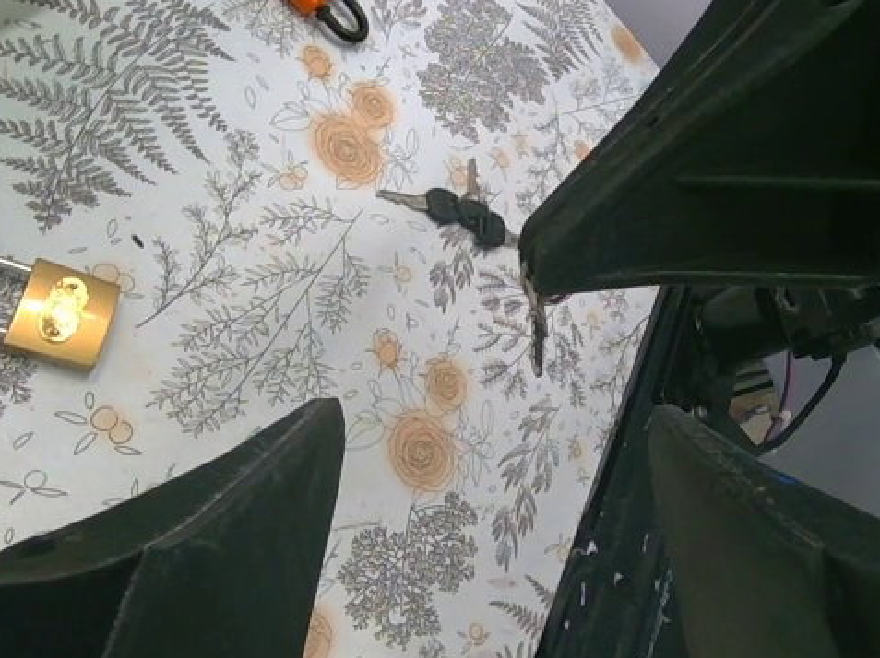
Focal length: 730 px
Splitting the image down the middle, would the left piece hold more or less of the brass padlock than the right piece?
(A) less
(B) more
Answer:
(B) more
Should a hand pushing the brass padlock toward the gripper rest on its right side, camera's view?
(A) no
(B) yes
Answer:
(A) no
